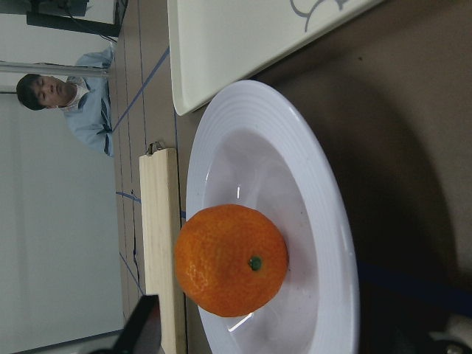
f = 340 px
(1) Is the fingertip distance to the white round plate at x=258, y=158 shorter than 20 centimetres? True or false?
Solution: True.
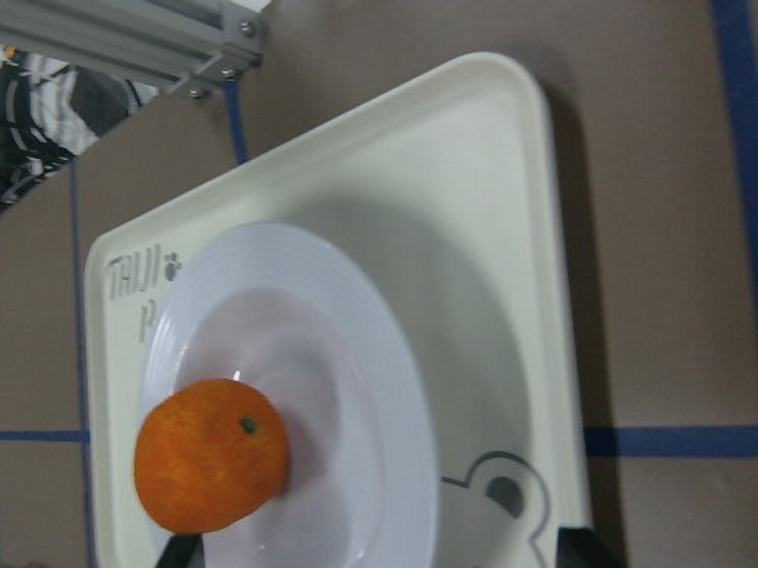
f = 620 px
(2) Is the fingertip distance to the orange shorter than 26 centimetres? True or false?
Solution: True.
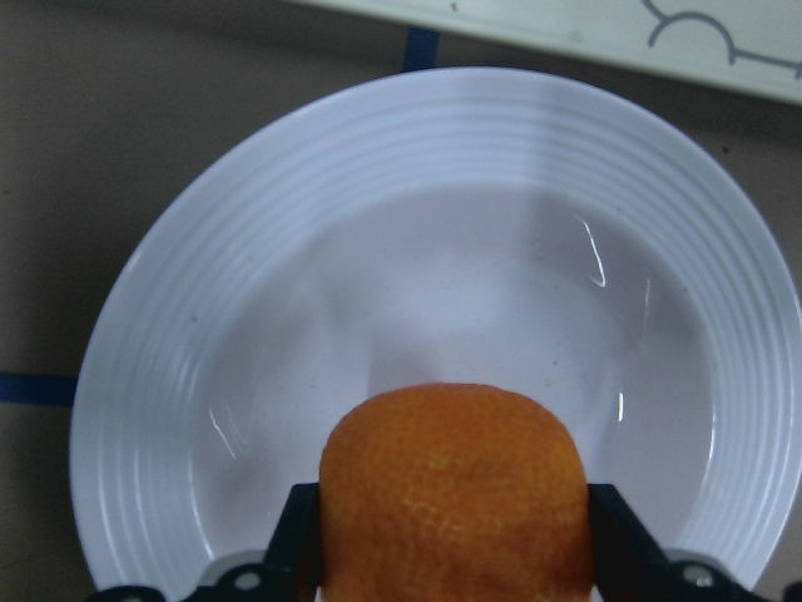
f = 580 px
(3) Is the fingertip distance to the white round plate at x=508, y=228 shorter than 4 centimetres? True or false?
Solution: False.
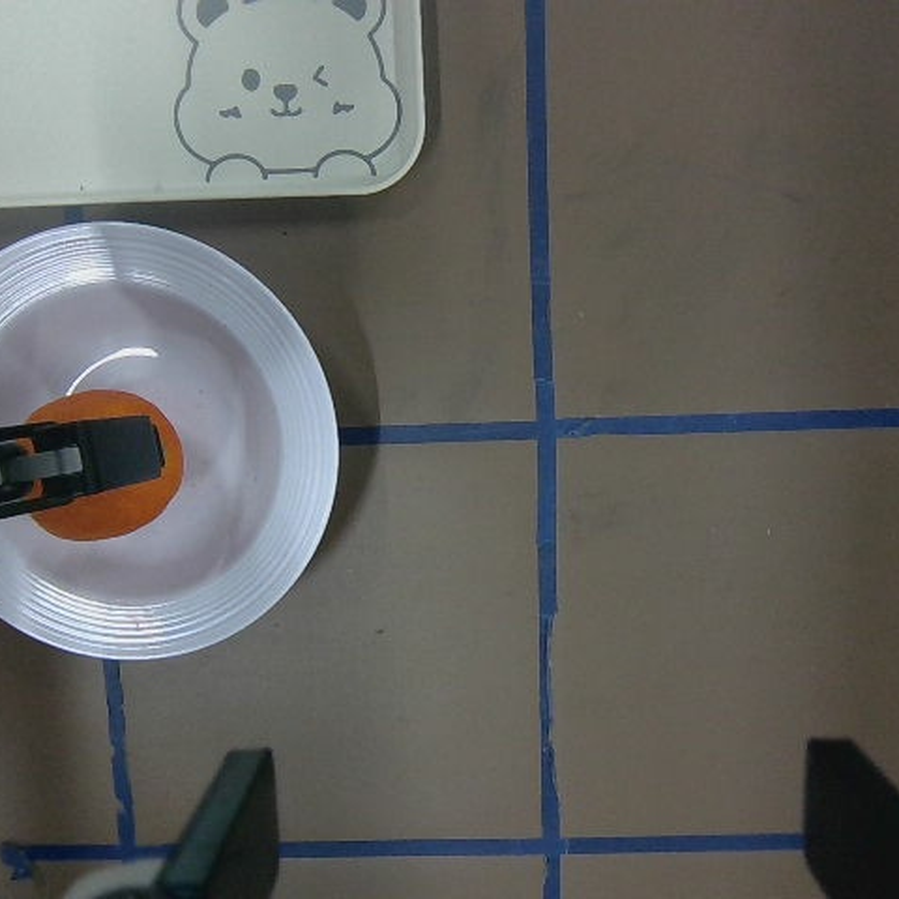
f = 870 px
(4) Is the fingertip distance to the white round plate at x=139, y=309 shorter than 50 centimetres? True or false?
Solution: True.
